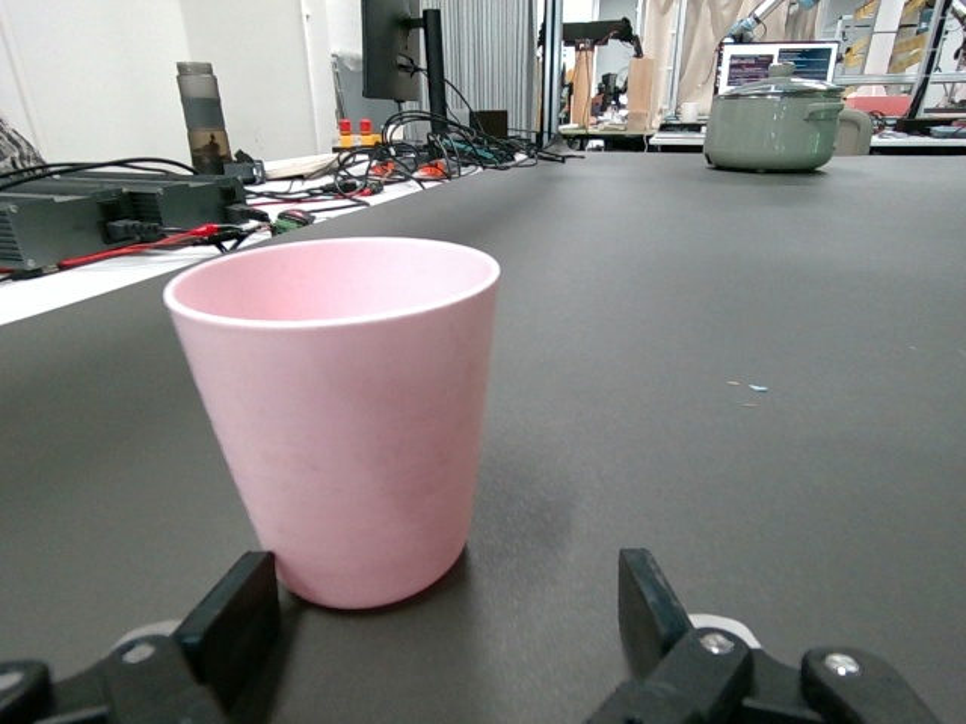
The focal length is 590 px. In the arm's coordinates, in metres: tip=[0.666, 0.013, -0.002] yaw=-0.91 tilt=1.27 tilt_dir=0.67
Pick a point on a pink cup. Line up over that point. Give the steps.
Pink cup: pixel (337, 353)
Going straight down, the gripper lands at: (450, 589)
Error right in the image: about -0.014 m
Error up in the image: about -0.031 m (measured in the arm's xy plane; from this camera angle, the point appears above the landing spot)
Image right, in the arm's axes = (cos(yaw), sin(yaw)) = (cos(-0.91), sin(-0.91)) = (0.614, -0.790)
Image up, in the arm's axes = (-sin(yaw), cos(yaw)) = (0.790, 0.614)
Move = error right * image right + error up * image up = -0.014 * (0.614, -0.790) + (-0.031) * (0.790, 0.614) = (-0.033, -0.008) m
Goal = tip + move = (0.666, 0.013) + (-0.033, -0.008) = (0.633, 0.005) m
Distance to move = sqrt((-0.033)^2 + (-0.008)^2) = 0.034 m
Lined up before moving (within 0.02 m)? 0.034 >= 0.02, so no
